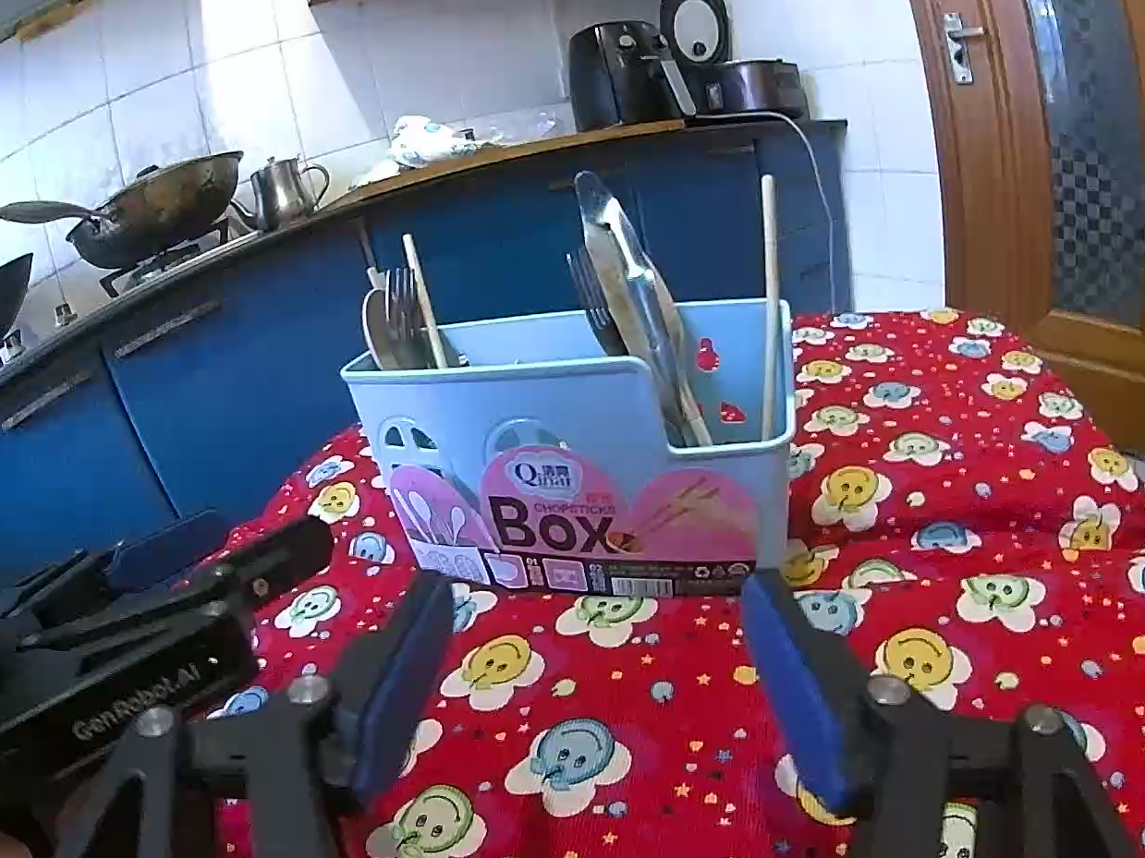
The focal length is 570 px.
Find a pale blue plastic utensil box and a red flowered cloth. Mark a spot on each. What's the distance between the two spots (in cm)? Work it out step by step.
Pale blue plastic utensil box: pixel (544, 420), depth ≈ 20.7 cm
Red flowered cloth: pixel (601, 816), depth ≈ 14.5 cm
Difference across the image ≈ 12.4 cm
Depth difference = 20.7 − 14.5 = 6.2 cm
Straight-line distance = √(difference across the image² + depth difference²) = √(12.4² + 6.2²) = 13.9 cm
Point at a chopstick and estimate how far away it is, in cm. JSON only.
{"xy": [436, 349], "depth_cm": 27.1}
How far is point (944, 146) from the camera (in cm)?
103.8
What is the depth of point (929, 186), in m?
1.14
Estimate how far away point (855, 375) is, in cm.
36.6
